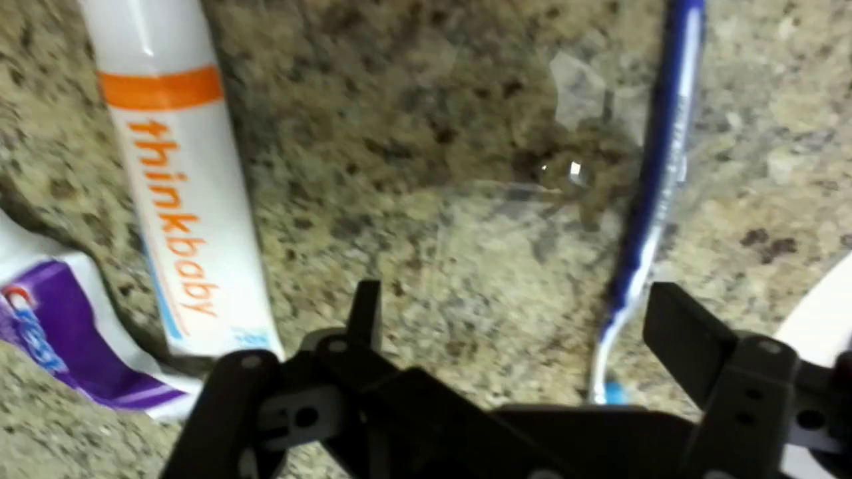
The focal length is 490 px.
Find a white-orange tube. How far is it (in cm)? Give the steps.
Location: (179, 199)
Edges: (131, 191), (240, 164)
Apparent size = √((240 − 131)² + (191 − 164)²) = 112 px
Physical size ≈ 3.9 cm
Distance = focal length × physical size ÷ apparent size = 490 × 3.9 ÷ 112 = 17.1 cm
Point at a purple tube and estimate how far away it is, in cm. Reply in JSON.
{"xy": [73, 332], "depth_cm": 21.2}
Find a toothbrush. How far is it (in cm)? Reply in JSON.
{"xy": [655, 193], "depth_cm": 17.7}
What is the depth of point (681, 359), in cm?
14.0
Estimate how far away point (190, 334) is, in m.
0.22
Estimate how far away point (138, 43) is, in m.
0.15
